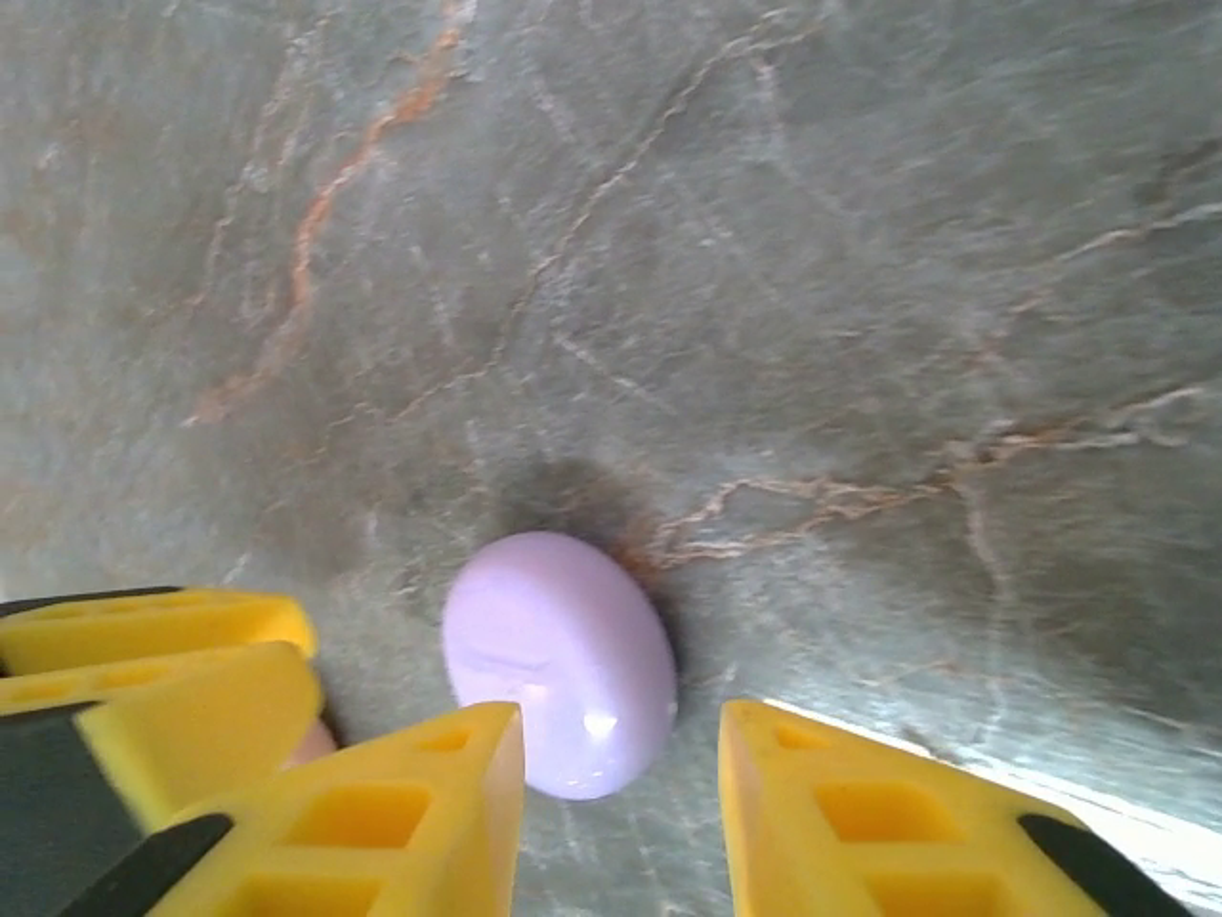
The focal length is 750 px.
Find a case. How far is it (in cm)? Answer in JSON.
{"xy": [560, 661], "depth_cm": 12.3}
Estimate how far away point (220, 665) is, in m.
0.130
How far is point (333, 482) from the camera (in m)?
0.195
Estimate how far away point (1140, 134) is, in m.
0.078
